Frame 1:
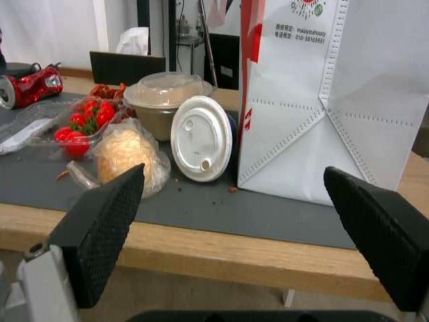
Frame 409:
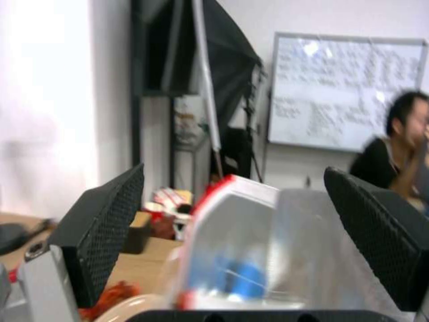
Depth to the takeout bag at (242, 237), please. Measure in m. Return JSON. {"answer_m": 0.460}
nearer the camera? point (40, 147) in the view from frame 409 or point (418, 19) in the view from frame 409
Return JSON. {"answer": "point (40, 147) in the view from frame 409"}
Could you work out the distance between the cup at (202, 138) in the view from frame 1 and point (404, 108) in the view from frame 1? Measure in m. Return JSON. {"answer_m": 0.238}
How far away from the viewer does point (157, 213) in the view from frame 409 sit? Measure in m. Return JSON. {"answer_m": 1.134}
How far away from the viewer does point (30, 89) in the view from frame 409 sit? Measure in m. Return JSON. {"answer_m": 0.767}
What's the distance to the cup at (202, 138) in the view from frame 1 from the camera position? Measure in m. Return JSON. {"answer_m": 0.297}
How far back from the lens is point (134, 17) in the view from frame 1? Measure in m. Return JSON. {"answer_m": 0.947}
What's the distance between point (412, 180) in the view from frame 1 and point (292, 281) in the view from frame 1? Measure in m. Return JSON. {"answer_m": 0.336}
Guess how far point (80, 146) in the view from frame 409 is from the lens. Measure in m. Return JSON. {"answer_m": 0.787}
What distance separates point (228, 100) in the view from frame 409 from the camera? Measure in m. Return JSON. {"answer_m": 1.249}
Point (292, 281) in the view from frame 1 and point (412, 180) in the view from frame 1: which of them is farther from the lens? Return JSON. {"answer": "point (412, 180) in the view from frame 1"}
